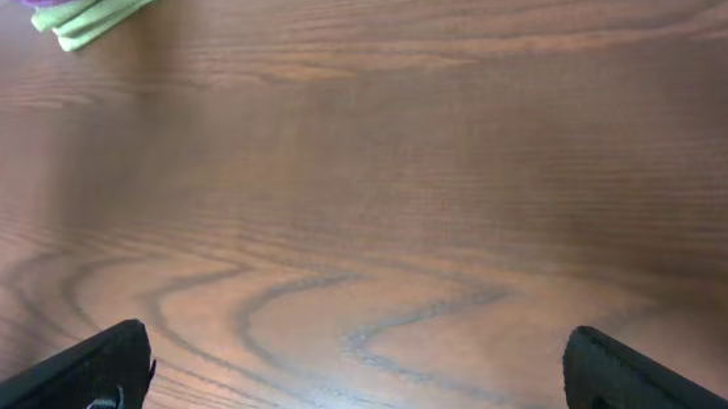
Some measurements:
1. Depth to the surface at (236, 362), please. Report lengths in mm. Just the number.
315
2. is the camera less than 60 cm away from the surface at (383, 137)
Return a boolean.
true
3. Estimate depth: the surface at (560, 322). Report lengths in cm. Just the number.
25.4
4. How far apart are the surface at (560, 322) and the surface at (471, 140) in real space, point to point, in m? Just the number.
0.138
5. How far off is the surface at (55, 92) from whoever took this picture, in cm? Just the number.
53.9
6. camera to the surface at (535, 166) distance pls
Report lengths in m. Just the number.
0.293
